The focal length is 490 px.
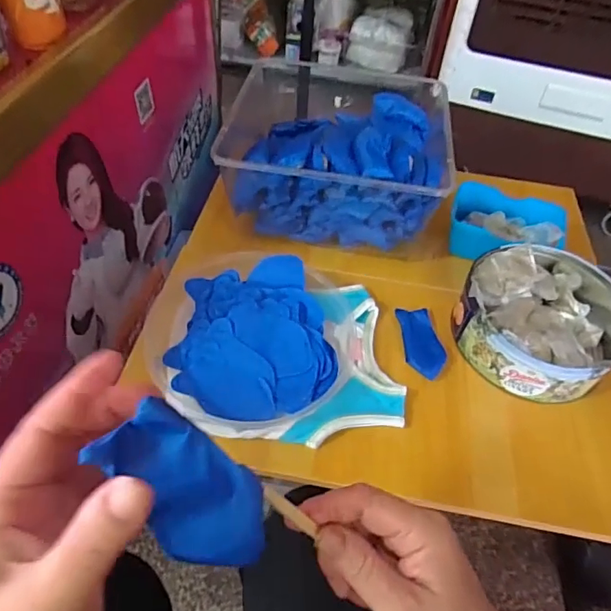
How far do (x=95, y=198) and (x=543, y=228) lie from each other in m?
0.640

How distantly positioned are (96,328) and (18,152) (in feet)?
1.070

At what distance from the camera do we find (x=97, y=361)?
22.8cm

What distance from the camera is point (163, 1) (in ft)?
2.563

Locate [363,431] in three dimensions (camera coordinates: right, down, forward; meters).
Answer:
(0.063, 0.136, 0.526)

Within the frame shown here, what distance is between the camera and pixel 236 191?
657mm

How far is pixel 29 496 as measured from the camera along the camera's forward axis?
214 millimetres

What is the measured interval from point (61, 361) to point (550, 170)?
125.1 centimetres

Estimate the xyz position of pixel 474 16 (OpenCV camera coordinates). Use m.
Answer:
(0.384, -0.658, 1.104)

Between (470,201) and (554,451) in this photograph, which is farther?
(470,201)

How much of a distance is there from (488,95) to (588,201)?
16.37 inches

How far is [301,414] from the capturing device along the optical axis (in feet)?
1.699

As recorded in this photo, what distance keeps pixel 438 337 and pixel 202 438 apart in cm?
44.3

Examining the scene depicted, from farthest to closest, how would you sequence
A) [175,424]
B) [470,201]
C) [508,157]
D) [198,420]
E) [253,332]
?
[508,157], [470,201], [253,332], [198,420], [175,424]

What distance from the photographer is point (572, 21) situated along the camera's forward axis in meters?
1.041

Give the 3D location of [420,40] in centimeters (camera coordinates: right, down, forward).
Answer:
(41.5, -95.7, 175.5)

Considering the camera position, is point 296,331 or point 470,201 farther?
point 470,201

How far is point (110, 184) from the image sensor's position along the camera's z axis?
0.752 m

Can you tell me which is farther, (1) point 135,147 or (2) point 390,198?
(1) point 135,147

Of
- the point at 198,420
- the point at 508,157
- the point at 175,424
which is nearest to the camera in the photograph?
the point at 175,424

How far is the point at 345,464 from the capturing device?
1.657ft

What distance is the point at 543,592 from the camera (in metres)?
0.867

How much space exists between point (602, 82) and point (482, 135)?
0.969 feet
